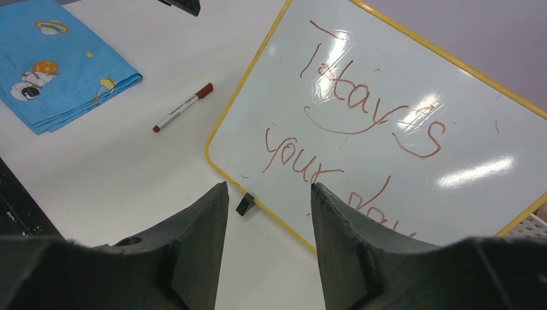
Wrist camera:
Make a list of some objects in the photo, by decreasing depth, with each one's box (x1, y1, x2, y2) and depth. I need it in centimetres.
- blue folded cloth: [0, 0, 142, 134], 46.0 cm
- whiteboard with yellow frame: [205, 0, 547, 249], 32.8 cm

